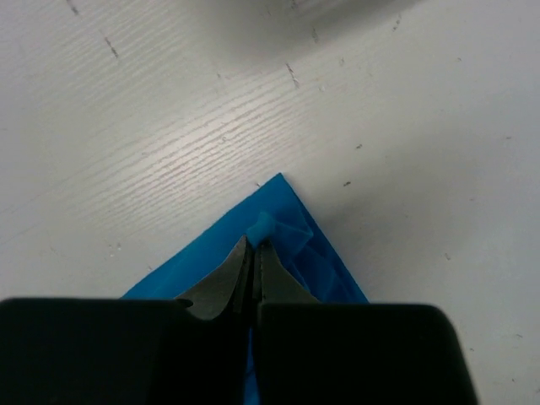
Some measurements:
Q: Estimate how far from the lens pixel column 213, row 91 is.
A: around 18.7 cm
Q: Estimate how far from the lens pixel column 163, row 93 is.
A: around 18.7 cm
Q: Estimate how far from the lens pixel column 378, row 213 is.
A: around 19.1 cm
Q: Estimate how far from the lens pixel column 137, row 124 is.
A: around 18.9 cm
Q: Estimate how far from the lens pixel column 414, row 272 is.
A: around 19.4 cm
Q: Estimate how far from the lens pixel column 100, row 177 is.
A: around 19.2 cm
Q: So how far away from us is pixel column 216, row 76 in this picture?
A: around 18.6 cm
